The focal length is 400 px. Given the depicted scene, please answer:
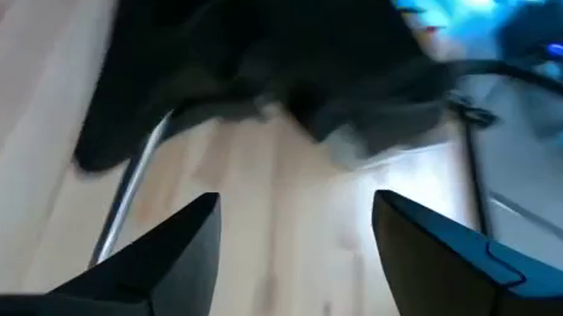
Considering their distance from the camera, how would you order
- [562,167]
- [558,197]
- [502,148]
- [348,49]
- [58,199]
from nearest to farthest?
1. [348,49]
2. [58,199]
3. [502,148]
4. [558,197]
5. [562,167]

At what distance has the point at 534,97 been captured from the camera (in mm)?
3294

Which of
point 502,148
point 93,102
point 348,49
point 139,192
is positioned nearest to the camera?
point 348,49

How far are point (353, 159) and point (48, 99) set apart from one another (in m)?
0.316

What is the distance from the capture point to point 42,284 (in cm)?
26.3

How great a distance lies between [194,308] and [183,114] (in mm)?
103

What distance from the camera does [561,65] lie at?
10.447ft

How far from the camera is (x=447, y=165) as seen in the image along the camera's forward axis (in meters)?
0.607

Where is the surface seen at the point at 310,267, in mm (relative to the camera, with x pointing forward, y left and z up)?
(396, -28, -107)

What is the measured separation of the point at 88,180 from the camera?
303mm

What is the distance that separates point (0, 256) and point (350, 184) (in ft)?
1.126

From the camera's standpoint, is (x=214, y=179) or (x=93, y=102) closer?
(x=93, y=102)

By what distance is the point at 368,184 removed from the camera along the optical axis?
49.0 cm

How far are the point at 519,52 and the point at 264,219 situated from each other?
11.351ft

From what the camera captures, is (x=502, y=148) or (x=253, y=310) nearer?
(x=253, y=310)

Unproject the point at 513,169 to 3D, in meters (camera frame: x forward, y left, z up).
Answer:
(2.645, -1.512, -0.074)

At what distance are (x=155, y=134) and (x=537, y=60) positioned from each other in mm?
3764

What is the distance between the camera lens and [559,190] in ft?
9.623

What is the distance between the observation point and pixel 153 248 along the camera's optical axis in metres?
0.073

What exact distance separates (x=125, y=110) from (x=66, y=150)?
0.190m

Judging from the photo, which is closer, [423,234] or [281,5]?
[423,234]

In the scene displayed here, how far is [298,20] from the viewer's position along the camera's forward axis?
130 mm

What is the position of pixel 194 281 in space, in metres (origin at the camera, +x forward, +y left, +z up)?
(0.079, 0.017, -0.024)
